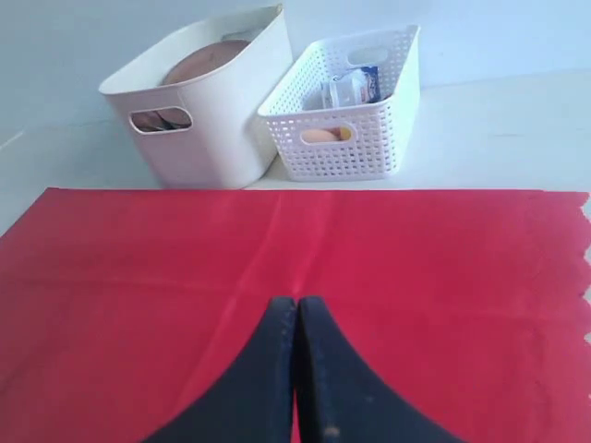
straight-line distance the surface at (447, 267) to the cloth at (277, 248): 15.1 cm.
straight-line distance the surface at (135, 389) to the surface at (139, 376): 1.0 cm.
straight-line distance the surface at (524, 62) to the surface at (476, 134): 14.4 cm.
straight-line distance the surface at (419, 155) to the surface at (197, 164): 25.1 cm.
